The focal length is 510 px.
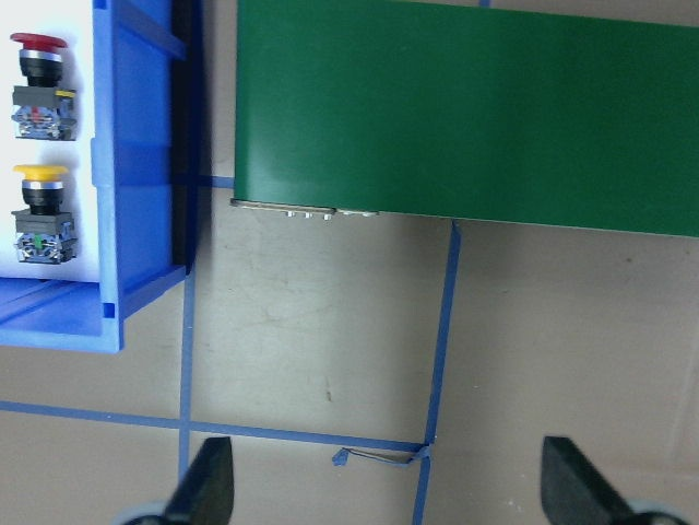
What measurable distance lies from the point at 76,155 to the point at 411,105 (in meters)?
0.28

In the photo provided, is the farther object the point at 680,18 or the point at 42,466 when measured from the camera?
the point at 42,466

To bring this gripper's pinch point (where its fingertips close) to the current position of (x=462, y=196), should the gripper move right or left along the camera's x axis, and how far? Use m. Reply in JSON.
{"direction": "right", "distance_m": 0.072}

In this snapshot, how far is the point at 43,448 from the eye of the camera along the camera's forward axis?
503 mm

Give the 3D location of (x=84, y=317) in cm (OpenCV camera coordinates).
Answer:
(-19.3, 3.8, 36.6)

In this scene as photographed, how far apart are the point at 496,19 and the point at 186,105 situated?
0.859ft

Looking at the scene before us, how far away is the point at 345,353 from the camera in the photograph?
48.2cm

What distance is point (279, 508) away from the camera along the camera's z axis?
1.681 ft

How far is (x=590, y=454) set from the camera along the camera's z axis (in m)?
0.50

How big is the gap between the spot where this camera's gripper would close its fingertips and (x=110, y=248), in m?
0.24

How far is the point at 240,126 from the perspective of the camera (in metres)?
0.38

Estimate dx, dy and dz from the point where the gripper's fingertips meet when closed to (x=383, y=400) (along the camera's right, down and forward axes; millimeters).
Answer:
(18, 74, 330)

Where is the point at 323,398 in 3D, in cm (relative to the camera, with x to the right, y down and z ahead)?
(-2.8, 13.0, 49.1)

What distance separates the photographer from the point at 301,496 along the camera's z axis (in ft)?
1.67

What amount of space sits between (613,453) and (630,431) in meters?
0.03

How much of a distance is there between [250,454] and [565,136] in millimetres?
404

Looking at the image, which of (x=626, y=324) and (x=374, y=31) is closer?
(x=374, y=31)

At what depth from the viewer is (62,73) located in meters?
0.41

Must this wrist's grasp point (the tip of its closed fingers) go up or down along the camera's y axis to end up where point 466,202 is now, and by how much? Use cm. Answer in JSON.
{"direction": "up", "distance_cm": 10.5}

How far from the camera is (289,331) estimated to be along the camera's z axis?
47.9cm

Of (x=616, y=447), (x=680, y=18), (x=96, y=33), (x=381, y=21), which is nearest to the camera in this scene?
(x=96, y=33)

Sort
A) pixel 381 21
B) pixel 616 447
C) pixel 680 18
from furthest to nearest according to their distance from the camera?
pixel 616 447, pixel 680 18, pixel 381 21

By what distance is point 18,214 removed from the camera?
397 millimetres

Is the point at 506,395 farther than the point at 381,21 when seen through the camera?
Yes

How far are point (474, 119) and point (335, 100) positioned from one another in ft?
0.34

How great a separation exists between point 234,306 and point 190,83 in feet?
0.66

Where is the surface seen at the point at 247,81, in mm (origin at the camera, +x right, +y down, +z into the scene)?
(-77, -134, 371)
